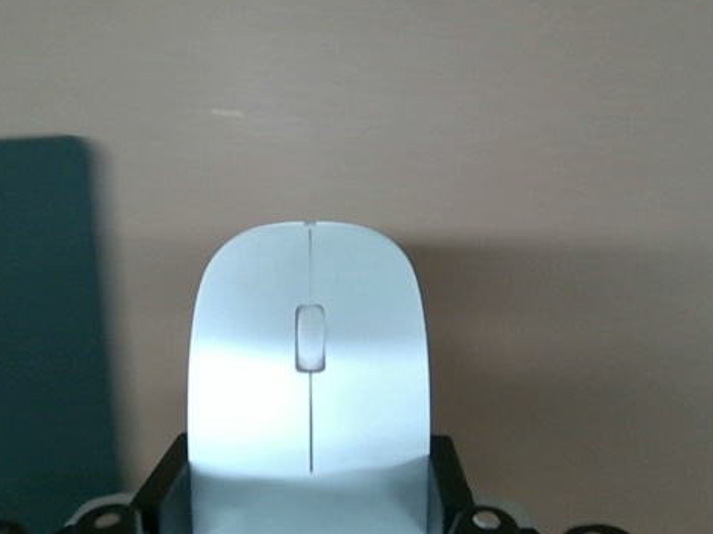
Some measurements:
For this image, determine the depth of the spot at (x=392, y=318). In centimeters, please.
Answer:
14.5 cm
how much farther is the spot at (x=23, y=6) compared to the mouse seen at (x=309, y=395)
In centimeters, please.
Answer:
8.9 cm
Estimate the camera's range to the spot at (x=238, y=55). In centimeters, please.
Answer:
23.1 cm
Depth check: which is nearer the camera, the spot at (x=688, y=106) or the spot at (x=374, y=475)?
Answer:
The spot at (x=374, y=475)
camera to the spot at (x=358, y=406) distance pls
In centimeters, please.
Answer:
14.0 cm
I'd like to know the distance between the mouse seen at (x=309, y=395) and the spot at (x=392, y=318). In centimeters, please.
Answer:
2.7 cm
How far would I have to move to get from the spot at (x=241, y=407) to the spot at (x=688, y=106) in a straight line? In centimeters, please.
Answer:
21.1 cm
The spot at (x=241, y=407) closer than 20 cm to the lens?
Answer:
Yes
